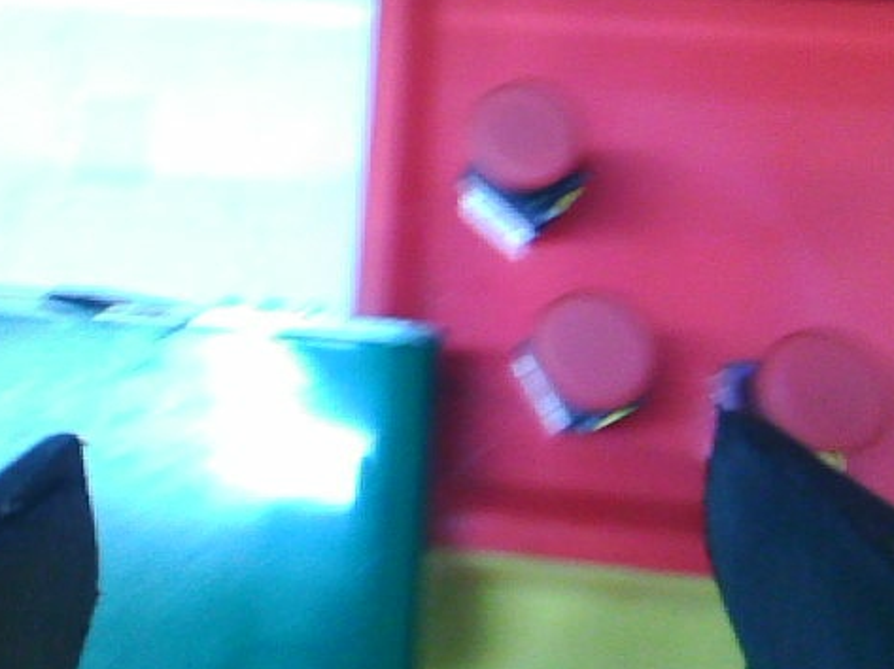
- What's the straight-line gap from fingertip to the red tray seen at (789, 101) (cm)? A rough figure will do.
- 32 centimetres
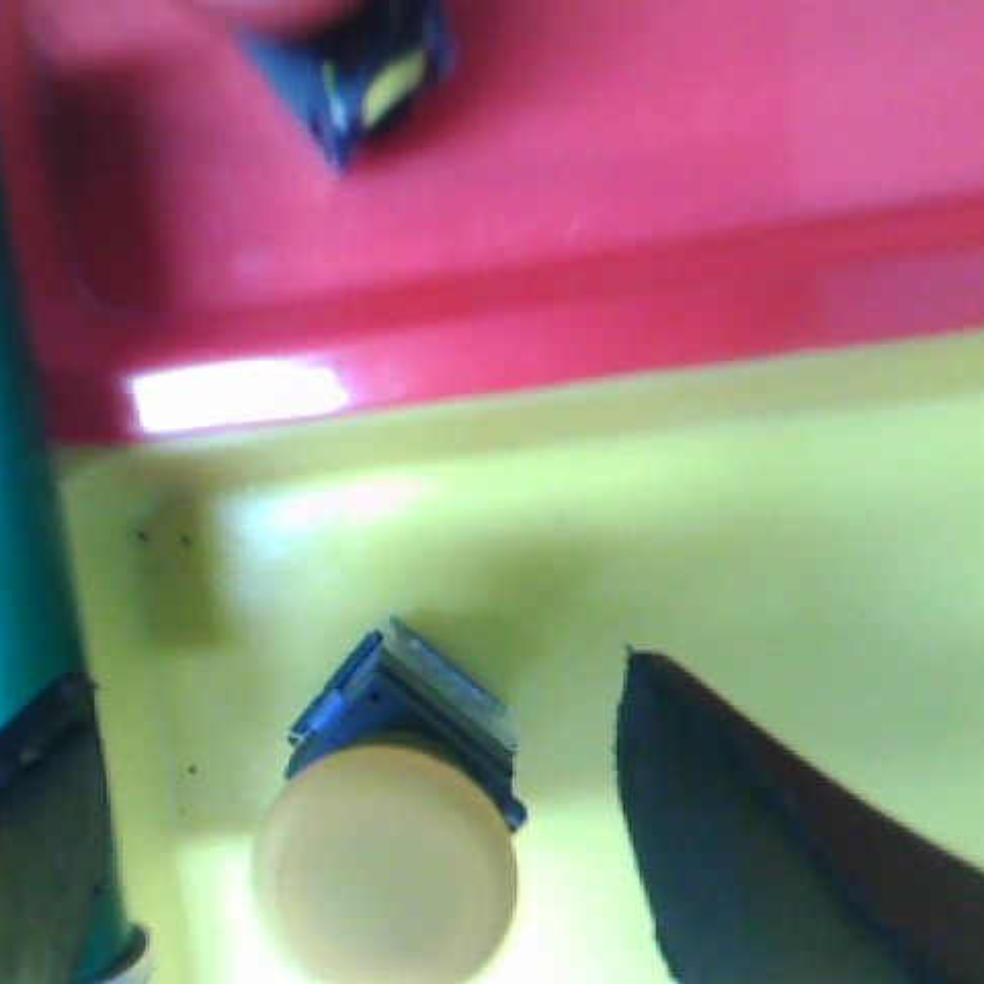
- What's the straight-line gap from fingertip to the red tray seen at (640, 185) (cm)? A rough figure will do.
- 13 centimetres
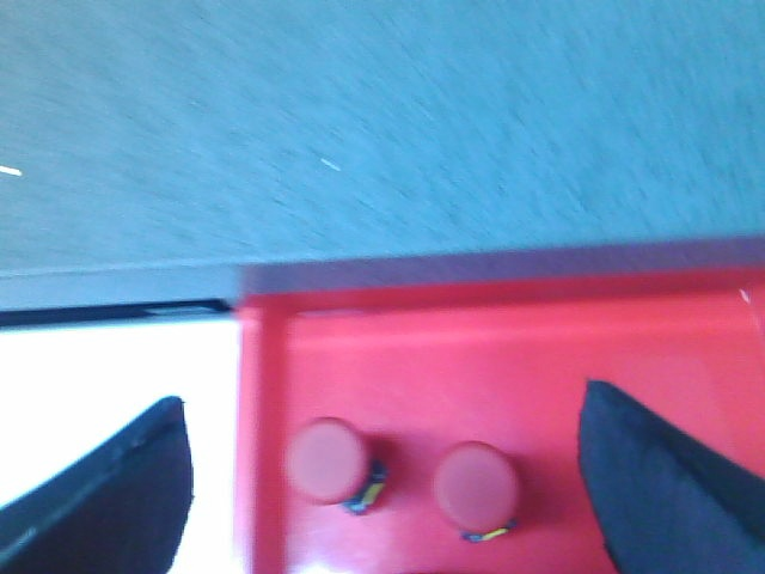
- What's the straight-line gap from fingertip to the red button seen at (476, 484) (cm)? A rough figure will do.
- 16 centimetres
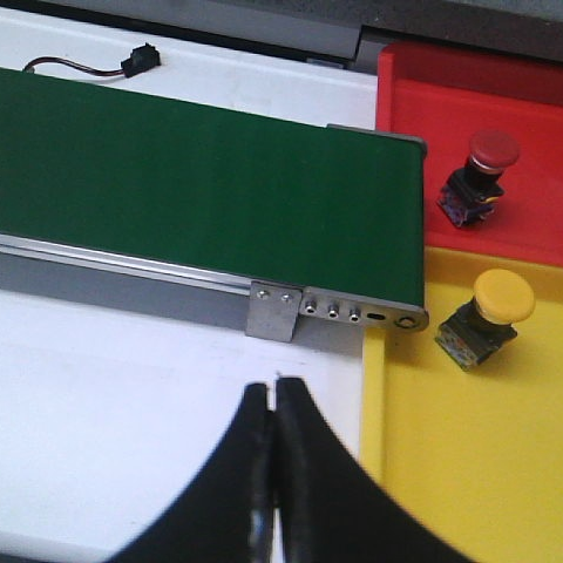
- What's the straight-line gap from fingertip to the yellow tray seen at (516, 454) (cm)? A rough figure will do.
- 32 centimetres
